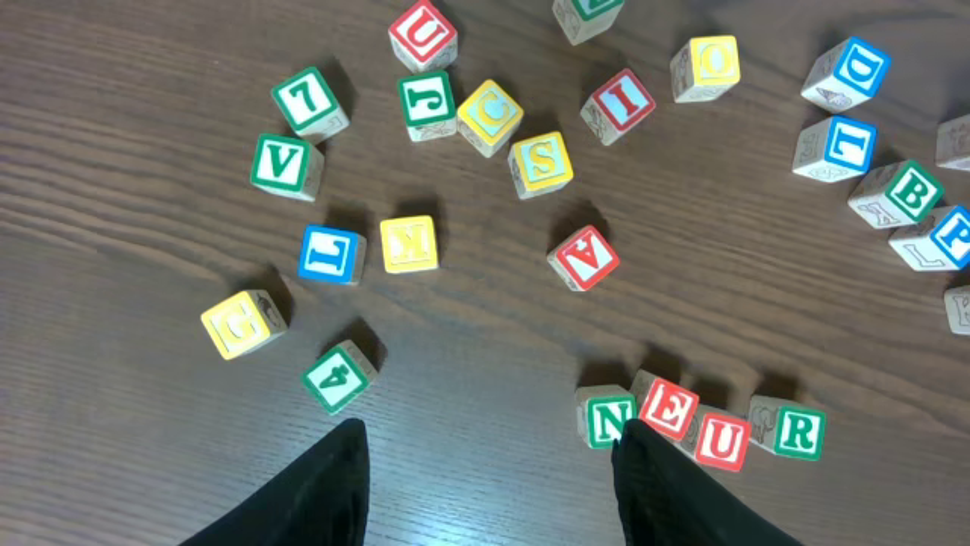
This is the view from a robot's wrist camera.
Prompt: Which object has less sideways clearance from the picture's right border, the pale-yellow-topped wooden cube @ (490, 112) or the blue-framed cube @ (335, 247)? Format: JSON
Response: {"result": "the pale-yellow-topped wooden cube"}

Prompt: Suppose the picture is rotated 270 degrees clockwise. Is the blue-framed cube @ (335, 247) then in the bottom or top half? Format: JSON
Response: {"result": "bottom"}

